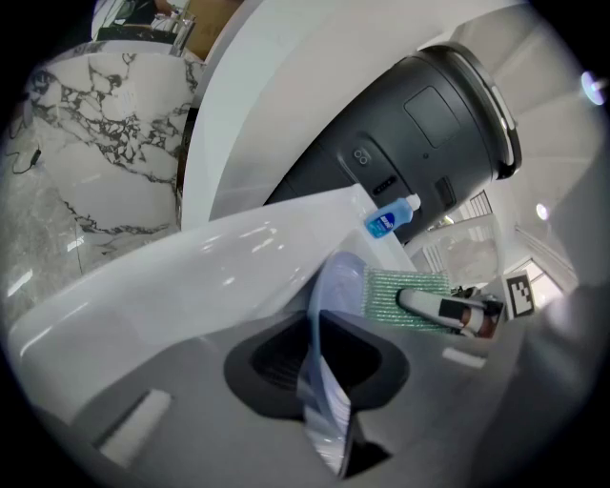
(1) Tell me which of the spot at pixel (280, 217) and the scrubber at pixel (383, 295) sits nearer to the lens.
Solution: spot at pixel (280, 217)
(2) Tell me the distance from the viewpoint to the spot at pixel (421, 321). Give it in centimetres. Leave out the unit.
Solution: 12.8
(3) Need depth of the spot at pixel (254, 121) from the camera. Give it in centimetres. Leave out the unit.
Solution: 20.2
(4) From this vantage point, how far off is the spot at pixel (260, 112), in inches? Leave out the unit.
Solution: 7.5
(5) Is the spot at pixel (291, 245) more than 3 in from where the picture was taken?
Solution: Yes
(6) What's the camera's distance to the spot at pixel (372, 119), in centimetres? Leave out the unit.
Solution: 31.1
